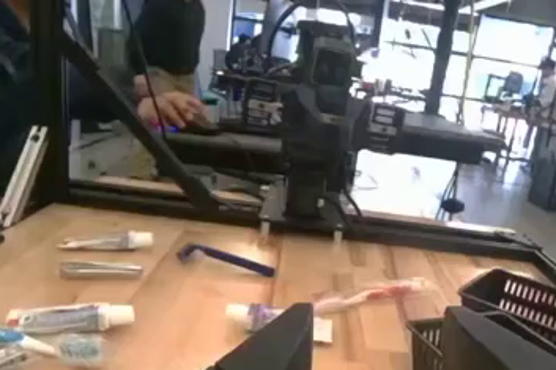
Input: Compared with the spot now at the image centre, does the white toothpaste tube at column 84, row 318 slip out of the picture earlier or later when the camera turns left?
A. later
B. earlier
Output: A.
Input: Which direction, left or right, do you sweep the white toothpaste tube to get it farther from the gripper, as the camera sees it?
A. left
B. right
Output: A.
